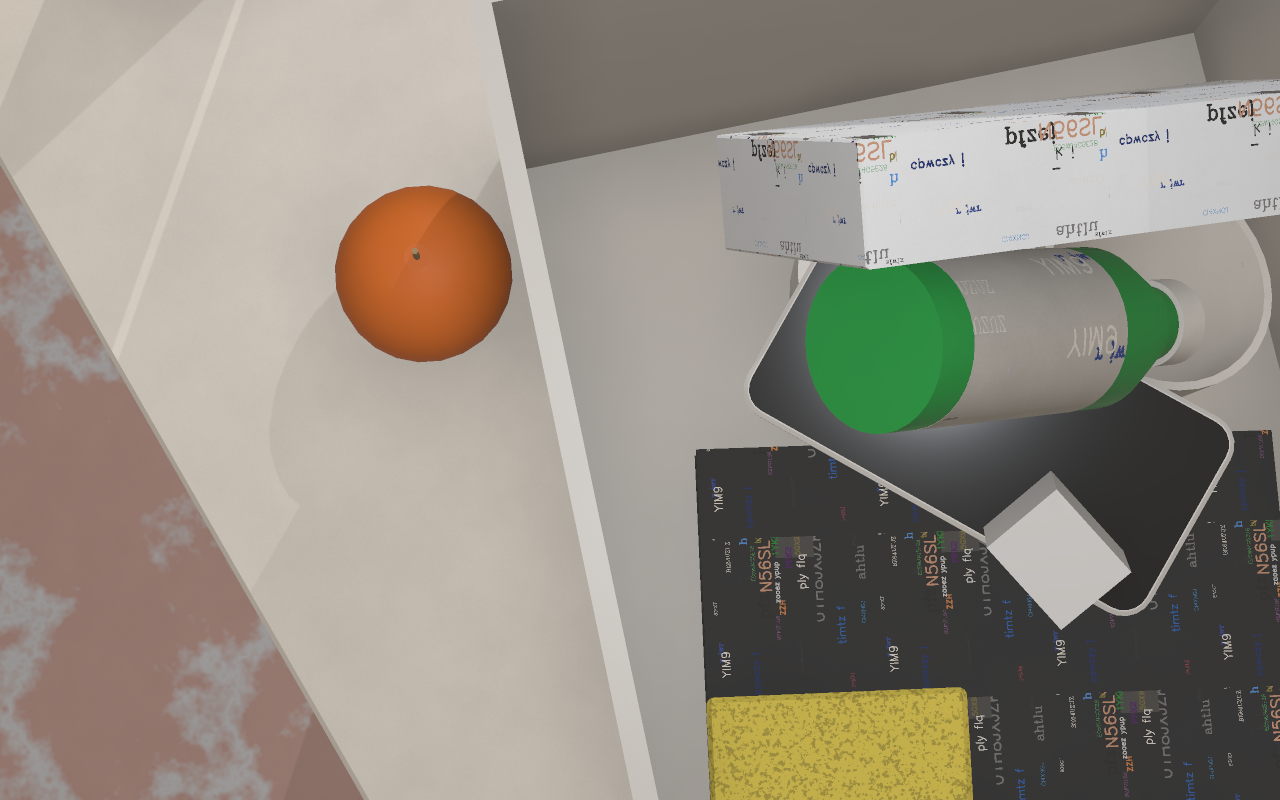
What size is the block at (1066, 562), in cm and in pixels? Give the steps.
Real span ≈ 4.2 cm
Endpoints: (1013, 503), (1098, 597)
Span in the image = √((1098 - 1013)² + (597 - 503)²) = 127 px
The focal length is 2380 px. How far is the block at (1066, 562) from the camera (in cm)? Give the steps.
Distance from the camera = focal length · real span / span in the image = 2380 · 4.2 / 127 = 78.7 cm
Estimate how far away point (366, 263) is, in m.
0.91
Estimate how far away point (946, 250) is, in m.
0.69
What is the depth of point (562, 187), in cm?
97.6
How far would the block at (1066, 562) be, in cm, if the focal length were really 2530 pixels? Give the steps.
Distance from the camera = focal length · real span / span in the image = 2530 · 4.2 / 127 = 83.7 cm
